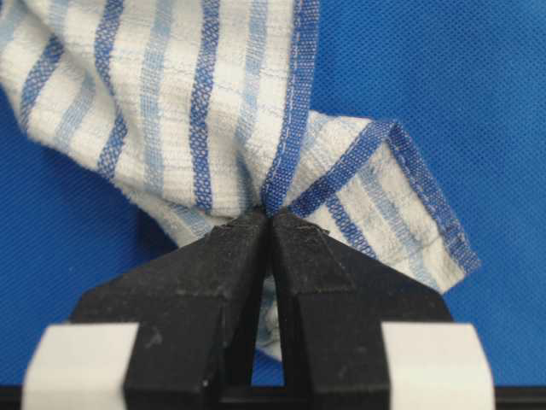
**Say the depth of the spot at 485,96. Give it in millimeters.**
About 163 mm

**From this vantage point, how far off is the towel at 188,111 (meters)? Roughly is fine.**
About 0.14 m

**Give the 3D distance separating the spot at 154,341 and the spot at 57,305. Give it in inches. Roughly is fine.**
About 4 in

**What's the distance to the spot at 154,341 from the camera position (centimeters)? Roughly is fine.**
About 7 cm

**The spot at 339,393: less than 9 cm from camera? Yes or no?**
Yes

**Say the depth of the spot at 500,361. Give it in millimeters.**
About 175 mm

